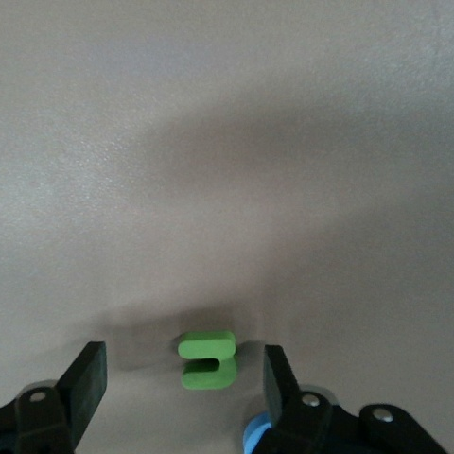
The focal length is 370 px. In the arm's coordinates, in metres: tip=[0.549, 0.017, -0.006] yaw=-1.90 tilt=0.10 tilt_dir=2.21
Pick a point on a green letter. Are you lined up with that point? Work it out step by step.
Green letter: at (208, 359)
Where the gripper would land: (184, 369)
Error right in the image ~ 0.011 m
Error up in the image ~ 0.005 m
Image right, in the arm's axes = (cos(yaw), sin(yaw)) = (cos(-1.90), sin(-1.90)) = (-0.323, -0.946)
Image up, in the arm's axes = (-sin(yaw), cos(yaw)) = (0.946, -0.323)
Move = error right * image right + error up * image up = 0.011 * (-0.323, -0.946) + 0.005 * (0.946, -0.323) = (0.001, -0.012) m
Goal = tip + move = (0.549, 0.017) + (0.001, -0.012) = (0.550, 0.005) m
Distance to move = sqrt(0.001**2 + (-0.012)**2) = 0.012 m
Lined up (within 0.02 m)? 0.012 < 0.02, so yes
